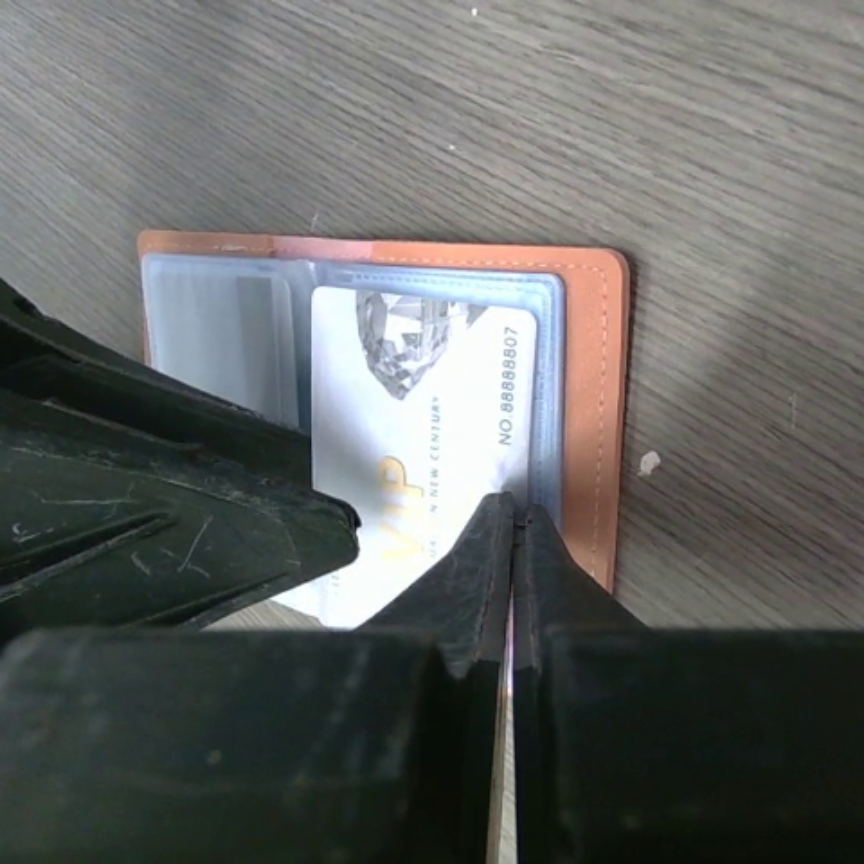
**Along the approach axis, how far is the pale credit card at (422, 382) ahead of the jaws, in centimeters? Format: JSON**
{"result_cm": 2.1}

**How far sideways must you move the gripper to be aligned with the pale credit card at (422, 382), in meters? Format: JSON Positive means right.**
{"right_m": -0.019}

